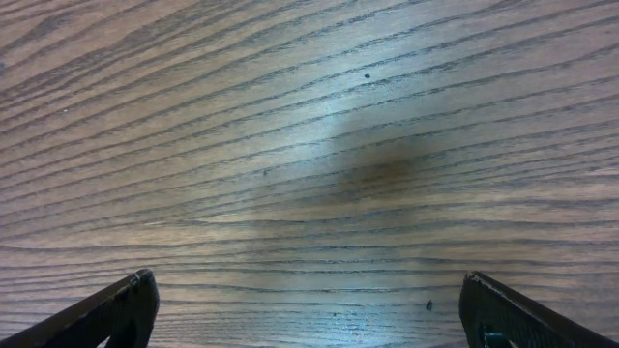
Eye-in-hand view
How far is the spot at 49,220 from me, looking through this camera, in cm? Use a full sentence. Relative to the camera, the spot at 49,220 sits at a depth of 18.2 centimetres.
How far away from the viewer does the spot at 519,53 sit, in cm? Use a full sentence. The depth of the spot at 519,53 is 12.8 centimetres.
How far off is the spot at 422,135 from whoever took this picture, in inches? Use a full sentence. The spot at 422,135 appears at a camera distance of 5.5 inches.
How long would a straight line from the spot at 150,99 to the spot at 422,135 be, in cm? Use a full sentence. The spot at 150,99 and the spot at 422,135 sit about 13.6 centimetres from each other.
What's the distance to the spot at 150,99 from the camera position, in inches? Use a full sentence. The spot at 150,99 lies at roughly 6.4 inches from the camera.
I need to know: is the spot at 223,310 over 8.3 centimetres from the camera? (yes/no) yes
